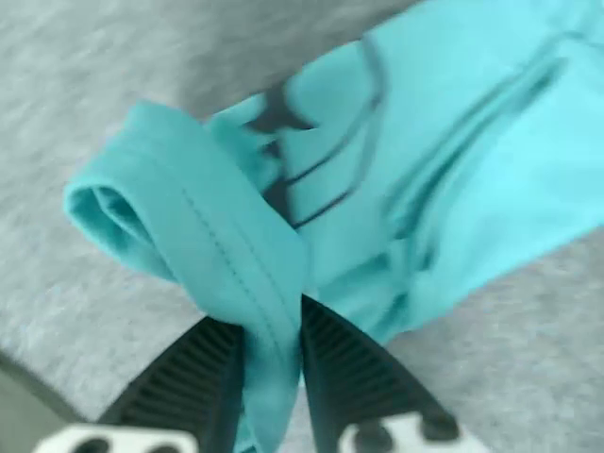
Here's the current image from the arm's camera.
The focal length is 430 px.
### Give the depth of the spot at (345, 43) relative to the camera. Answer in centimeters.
17.0cm

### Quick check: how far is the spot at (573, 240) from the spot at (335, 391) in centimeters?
16.0cm

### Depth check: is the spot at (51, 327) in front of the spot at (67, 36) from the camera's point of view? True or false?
False

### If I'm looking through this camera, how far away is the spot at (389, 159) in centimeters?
17.0cm

